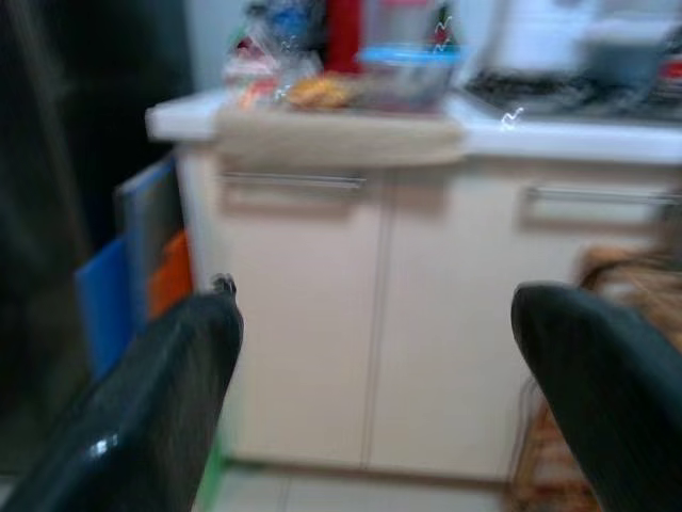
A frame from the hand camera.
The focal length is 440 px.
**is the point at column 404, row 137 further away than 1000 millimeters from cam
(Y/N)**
N

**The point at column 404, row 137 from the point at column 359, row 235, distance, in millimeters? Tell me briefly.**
Estimated: 164 millimeters.

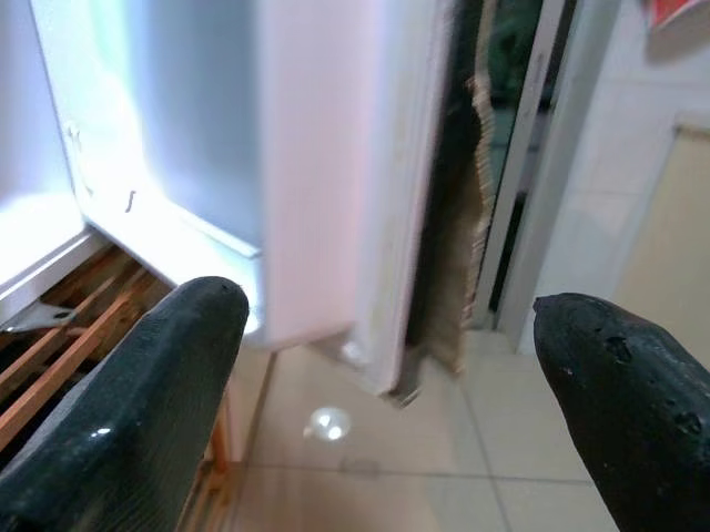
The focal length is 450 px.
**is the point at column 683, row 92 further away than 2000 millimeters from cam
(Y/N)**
N

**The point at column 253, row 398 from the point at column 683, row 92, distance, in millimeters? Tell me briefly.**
Estimated: 1143 millimeters.

